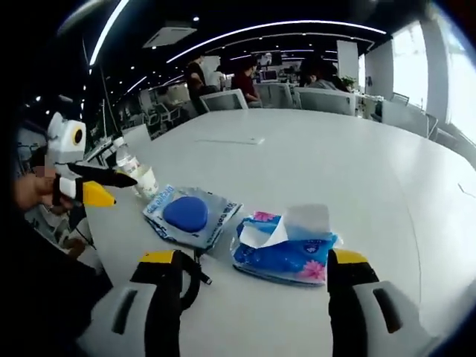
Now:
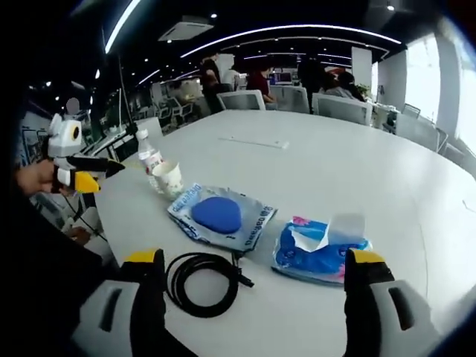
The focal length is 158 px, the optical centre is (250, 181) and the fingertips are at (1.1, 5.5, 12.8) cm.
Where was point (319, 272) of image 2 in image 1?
[281, 270]
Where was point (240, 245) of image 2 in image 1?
[203, 243]
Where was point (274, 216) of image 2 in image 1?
[237, 212]
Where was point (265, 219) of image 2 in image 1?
[226, 216]
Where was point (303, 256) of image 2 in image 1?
[262, 253]
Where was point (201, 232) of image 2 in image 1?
[171, 231]
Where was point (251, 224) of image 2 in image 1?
[215, 221]
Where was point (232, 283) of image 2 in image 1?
[193, 281]
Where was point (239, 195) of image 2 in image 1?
[207, 193]
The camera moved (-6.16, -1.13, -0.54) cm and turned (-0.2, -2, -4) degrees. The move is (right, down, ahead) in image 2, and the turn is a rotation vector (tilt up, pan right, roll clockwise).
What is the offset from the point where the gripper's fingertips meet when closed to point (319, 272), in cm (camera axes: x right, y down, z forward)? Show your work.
In image 1: (281, 270)
Lens distortion: too large to triangulate
Depth ~ 18.5 cm
Right of the camera ~ 10.0 cm
Down from the camera ~ 13.3 cm
Offset = (right, down, depth) - fingertips = (10.0, 13.3, 18.5) - (1.1, 5.5, 12.8) = (8.9, 7.8, 5.7) cm
Between the fingers? no
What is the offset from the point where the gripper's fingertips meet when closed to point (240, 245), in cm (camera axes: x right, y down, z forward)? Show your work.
In image 1: (203, 243)
Lens distortion: too large to triangulate
Depth ~ 25.1 cm
Right of the camera ~ -1.7 cm
Down from the camera ~ 10.9 cm
Offset = (right, down, depth) - fingertips = (-1.7, 10.9, 25.1) - (1.1, 5.5, 12.8) = (-2.8, 5.4, 12.3) cm
Between the fingers? no
